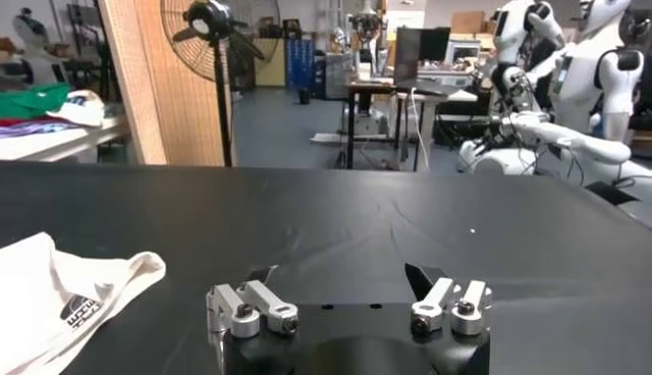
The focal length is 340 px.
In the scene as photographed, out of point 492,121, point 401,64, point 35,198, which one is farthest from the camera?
point 401,64

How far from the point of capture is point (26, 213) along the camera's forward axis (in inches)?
18.60

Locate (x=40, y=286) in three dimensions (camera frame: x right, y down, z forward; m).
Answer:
(-0.252, 0.082, 0.292)

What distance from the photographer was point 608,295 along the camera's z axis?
0.330 metres

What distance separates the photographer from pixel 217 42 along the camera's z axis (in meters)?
1.332

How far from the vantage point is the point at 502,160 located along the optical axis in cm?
248.6

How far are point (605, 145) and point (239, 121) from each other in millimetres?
3914

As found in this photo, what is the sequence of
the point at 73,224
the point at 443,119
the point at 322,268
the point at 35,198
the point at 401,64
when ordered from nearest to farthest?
the point at 322,268 → the point at 73,224 → the point at 35,198 → the point at 401,64 → the point at 443,119

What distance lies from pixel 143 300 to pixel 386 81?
2032 millimetres

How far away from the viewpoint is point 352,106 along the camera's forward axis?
2.277 meters

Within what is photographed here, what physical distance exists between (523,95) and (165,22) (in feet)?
7.156

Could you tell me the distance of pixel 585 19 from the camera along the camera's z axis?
1437 millimetres

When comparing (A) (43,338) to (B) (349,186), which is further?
(B) (349,186)

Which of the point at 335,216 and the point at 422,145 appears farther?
the point at 422,145

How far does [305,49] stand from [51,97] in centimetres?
603.5

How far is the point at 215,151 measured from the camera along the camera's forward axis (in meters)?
2.009

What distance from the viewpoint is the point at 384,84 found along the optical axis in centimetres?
201.6

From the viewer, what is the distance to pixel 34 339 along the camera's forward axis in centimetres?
25.5

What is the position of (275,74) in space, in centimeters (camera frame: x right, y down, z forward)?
(-102.8, -232.0, 659.7)

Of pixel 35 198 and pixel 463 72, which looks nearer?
pixel 35 198

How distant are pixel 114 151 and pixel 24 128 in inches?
86.72

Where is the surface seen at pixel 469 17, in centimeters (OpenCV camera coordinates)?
(262.7, -324.8, 618.3)

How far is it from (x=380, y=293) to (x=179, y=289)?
0.657 ft
